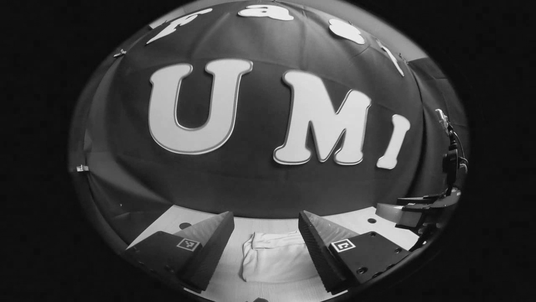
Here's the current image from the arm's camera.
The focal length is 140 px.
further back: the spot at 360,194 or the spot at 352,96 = The spot at 360,194.
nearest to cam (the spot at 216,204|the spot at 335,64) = The spot at 335,64.
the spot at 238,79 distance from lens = 0.297m.
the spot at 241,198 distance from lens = 0.431m.
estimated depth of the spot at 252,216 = 0.480m.
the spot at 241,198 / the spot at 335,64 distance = 0.618m.
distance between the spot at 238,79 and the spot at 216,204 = 0.472m.
